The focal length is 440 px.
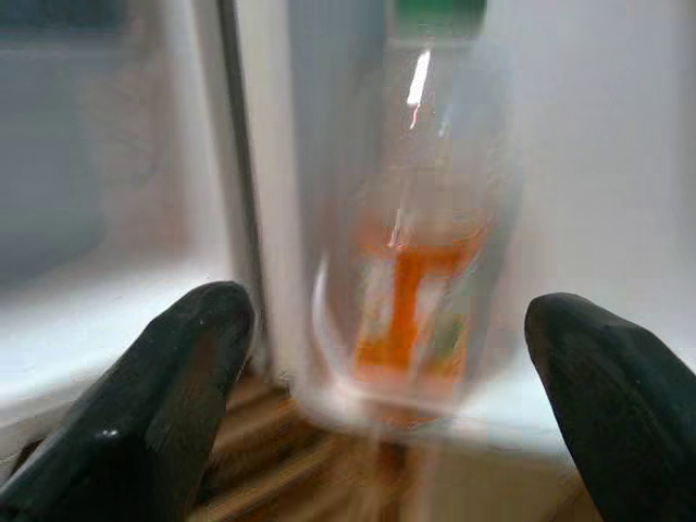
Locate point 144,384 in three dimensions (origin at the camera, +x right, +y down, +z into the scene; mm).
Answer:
(-29, 17, 62)

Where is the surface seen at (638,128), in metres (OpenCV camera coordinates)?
(0.114, -0.053, 0.172)

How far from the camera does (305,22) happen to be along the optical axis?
0.519 feet

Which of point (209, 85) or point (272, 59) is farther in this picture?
point (209, 85)

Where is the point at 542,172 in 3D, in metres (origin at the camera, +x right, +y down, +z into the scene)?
(0.081, -0.038, 0.185)

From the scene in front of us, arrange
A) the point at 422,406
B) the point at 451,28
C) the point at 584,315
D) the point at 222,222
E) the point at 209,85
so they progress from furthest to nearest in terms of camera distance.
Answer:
the point at 222,222 → the point at 209,85 → the point at 422,406 → the point at 451,28 → the point at 584,315

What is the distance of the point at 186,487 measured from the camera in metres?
0.070

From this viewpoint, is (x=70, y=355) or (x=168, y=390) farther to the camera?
(x=70, y=355)

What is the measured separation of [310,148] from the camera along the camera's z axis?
17.9 cm

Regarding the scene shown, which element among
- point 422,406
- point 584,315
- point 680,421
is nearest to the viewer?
point 680,421

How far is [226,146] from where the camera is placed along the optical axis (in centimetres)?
23.2

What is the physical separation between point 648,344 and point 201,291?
79 millimetres

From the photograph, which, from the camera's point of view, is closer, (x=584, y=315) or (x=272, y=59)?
(x=584, y=315)

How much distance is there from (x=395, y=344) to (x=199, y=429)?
4.40 inches

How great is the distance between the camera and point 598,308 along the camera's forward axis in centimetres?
8.5

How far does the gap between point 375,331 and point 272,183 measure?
0.079 m

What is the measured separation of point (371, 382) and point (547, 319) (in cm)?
11.5

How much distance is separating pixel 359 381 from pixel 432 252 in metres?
0.078

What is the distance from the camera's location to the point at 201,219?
0.306 m

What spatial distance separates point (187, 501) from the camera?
0.071 m

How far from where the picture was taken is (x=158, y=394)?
2.43 inches

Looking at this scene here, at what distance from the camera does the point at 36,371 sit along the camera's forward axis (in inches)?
11.23

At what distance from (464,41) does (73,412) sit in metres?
0.164
